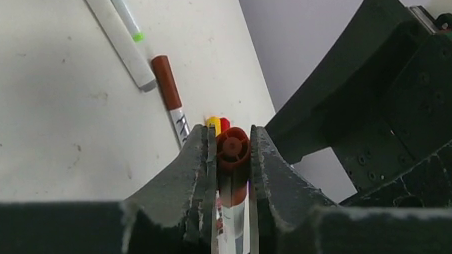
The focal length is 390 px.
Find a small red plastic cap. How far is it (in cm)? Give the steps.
Pixel: (233, 143)
Edges: (234, 127), (234, 170)
Span in pixels = 170 - 127 = 43 px
Real span ~ 1.4 cm
Depth = focal length * real span / span in pixels = 390 * 1.4 / 43 = 12.7 cm
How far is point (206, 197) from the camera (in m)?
0.09
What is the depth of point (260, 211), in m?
0.07
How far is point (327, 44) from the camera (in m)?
0.62
